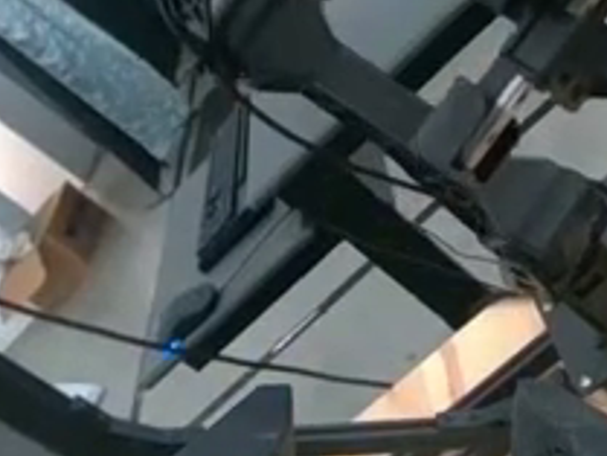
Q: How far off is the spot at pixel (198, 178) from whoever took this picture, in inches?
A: approximately 67.5in
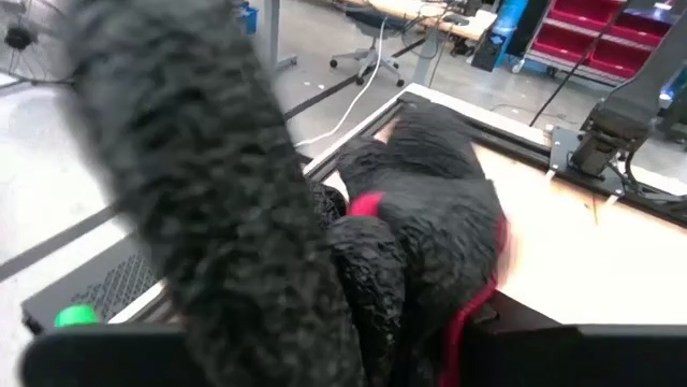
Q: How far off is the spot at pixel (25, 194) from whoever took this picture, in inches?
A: approximately 57.4in
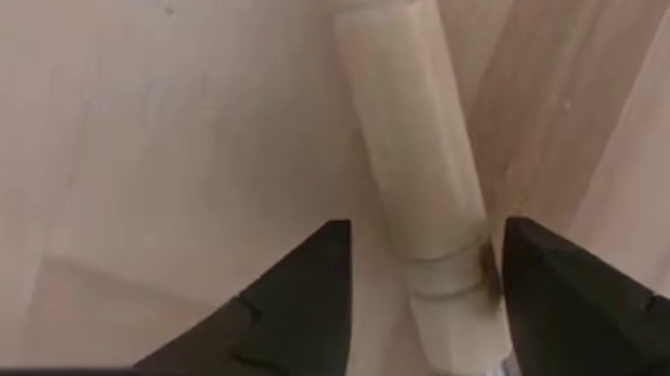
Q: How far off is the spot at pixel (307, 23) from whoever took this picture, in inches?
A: approximately 4.2in
